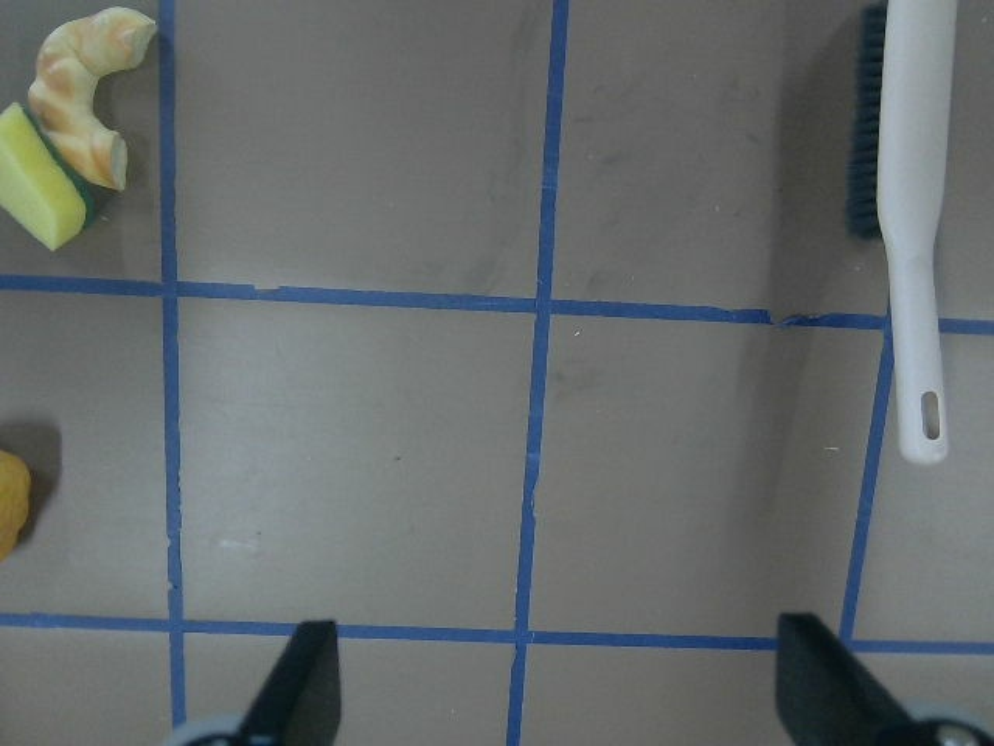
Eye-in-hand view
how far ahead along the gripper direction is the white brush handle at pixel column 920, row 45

About 0.28 m

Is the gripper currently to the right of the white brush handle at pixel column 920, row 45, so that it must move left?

No

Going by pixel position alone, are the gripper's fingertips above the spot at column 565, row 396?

No

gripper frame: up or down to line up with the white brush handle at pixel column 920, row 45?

Up

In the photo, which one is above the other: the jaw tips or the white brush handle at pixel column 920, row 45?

The white brush handle at pixel column 920, row 45

